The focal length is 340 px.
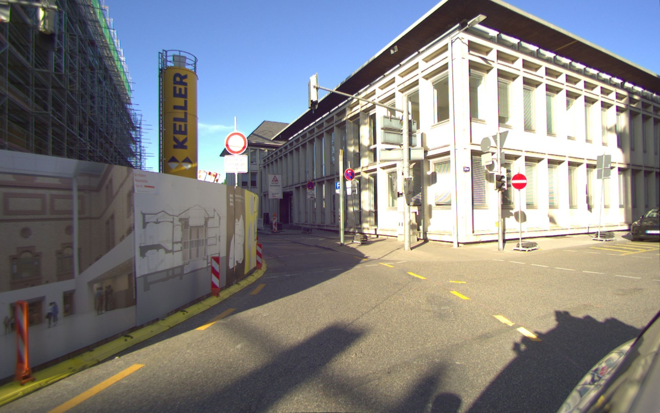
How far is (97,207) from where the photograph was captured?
3.91 m

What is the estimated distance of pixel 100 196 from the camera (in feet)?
12.9

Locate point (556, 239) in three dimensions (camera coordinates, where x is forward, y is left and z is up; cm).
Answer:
(1562, -1058, -162)

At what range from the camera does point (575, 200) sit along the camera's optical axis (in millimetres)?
19221

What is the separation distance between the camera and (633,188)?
71.4 feet

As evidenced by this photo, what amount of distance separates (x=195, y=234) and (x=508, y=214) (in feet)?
48.2

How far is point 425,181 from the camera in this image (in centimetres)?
1613

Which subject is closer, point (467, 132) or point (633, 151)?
point (467, 132)

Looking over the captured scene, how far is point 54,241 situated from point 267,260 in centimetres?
787

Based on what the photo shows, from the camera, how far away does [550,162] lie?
17205 mm

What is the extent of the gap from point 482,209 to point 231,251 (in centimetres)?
1181

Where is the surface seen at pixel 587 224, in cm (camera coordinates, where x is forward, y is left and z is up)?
(1888, -1452, -117)

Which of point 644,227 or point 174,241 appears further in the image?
point 644,227

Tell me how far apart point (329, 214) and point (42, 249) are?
23735 mm

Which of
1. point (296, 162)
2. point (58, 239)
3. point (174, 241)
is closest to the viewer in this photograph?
point (58, 239)

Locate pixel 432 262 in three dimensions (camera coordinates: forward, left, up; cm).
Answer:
(1031, -324, -174)

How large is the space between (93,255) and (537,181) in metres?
18.9

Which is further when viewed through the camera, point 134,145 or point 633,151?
point 134,145

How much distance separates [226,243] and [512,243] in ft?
40.1

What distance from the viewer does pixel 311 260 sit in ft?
37.0

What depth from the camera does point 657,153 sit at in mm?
23676

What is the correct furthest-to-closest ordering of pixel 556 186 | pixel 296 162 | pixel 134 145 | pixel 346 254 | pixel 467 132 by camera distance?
1. pixel 134 145
2. pixel 296 162
3. pixel 556 186
4. pixel 467 132
5. pixel 346 254

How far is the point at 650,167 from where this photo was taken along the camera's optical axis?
2293cm
